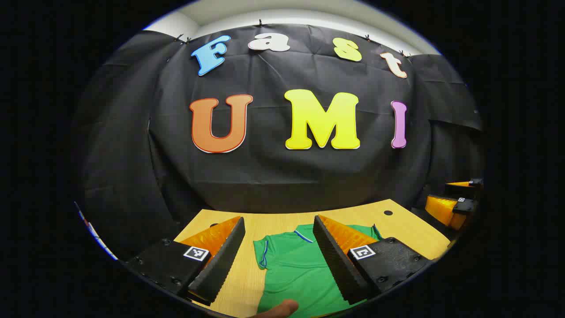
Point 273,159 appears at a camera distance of 0.599 m.
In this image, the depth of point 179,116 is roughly 0.553 m.
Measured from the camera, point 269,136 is 0.591 m away.
